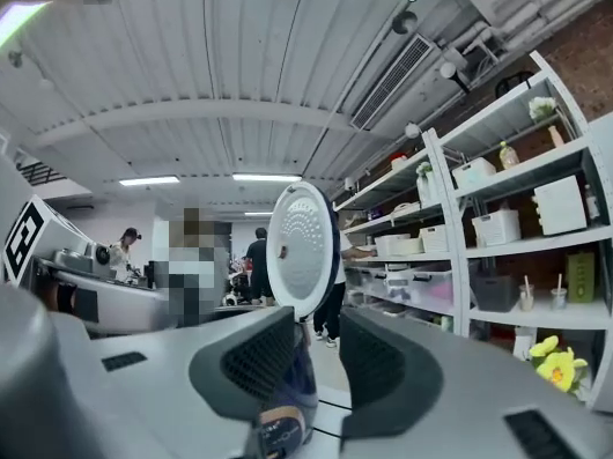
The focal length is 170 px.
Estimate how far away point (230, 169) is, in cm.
315.1
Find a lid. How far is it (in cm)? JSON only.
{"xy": [303, 251], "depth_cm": 33.2}
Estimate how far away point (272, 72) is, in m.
1.385
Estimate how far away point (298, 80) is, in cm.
151.7
